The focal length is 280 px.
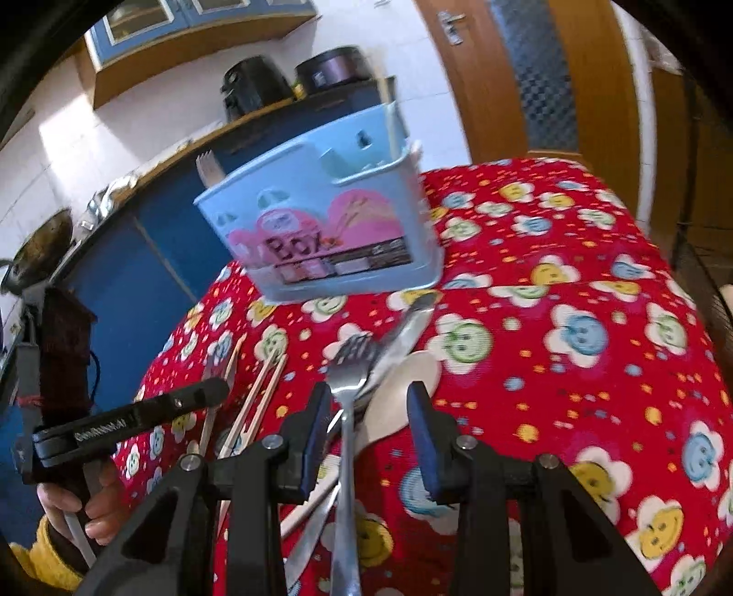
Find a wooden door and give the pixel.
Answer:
[527, 77]

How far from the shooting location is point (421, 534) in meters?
0.097

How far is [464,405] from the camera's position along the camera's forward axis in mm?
137

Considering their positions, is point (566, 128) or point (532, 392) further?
point (566, 128)

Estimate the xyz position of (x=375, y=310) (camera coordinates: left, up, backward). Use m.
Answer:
(-0.006, 0.006, -0.207)

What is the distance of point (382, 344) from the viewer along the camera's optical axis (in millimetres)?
182

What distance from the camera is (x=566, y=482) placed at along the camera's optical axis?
54mm

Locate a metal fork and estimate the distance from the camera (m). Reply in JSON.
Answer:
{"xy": [351, 372], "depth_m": 0.161}

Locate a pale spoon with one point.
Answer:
[403,390]

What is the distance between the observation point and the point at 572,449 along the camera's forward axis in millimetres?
94

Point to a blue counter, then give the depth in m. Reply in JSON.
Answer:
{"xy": [151, 256], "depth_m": 0.489}

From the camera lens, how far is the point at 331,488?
0.422 ft

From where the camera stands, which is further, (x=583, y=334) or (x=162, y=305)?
(x=162, y=305)

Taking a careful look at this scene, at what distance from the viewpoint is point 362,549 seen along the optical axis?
0.101 meters

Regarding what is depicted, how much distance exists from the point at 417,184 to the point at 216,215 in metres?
0.175

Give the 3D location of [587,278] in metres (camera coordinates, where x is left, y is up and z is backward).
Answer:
(-0.167, 0.031, -0.164)

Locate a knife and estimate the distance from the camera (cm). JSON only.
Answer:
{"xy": [408, 329], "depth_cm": 18.3}

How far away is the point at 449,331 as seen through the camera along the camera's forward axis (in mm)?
169

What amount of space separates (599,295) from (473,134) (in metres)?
1.261

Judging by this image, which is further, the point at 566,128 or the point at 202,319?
the point at 566,128

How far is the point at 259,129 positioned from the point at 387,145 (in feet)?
2.171
